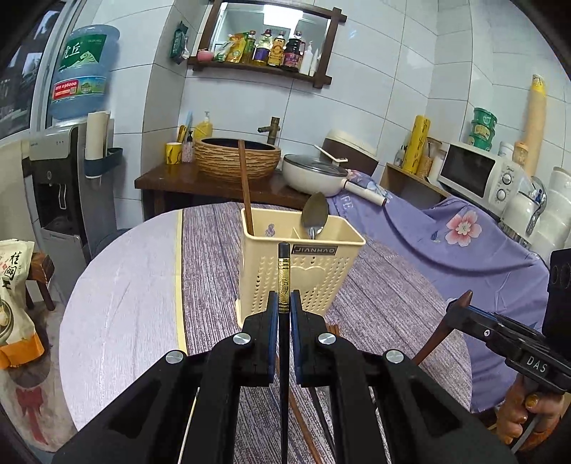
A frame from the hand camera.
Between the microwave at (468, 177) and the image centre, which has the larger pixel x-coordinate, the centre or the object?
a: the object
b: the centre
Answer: a
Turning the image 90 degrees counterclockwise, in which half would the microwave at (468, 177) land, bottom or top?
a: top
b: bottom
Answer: a
